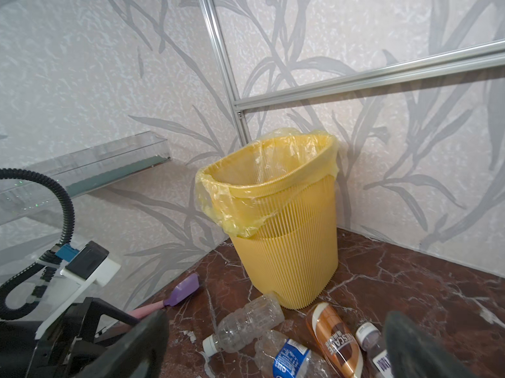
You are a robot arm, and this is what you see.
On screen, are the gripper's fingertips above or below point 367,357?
Above
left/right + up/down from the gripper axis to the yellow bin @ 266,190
Left: 0.6 centimeters, down: 5.7 centimeters
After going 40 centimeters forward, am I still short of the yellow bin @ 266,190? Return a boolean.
False
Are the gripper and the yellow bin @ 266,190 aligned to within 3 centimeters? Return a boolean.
False
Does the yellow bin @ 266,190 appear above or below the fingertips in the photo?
Above
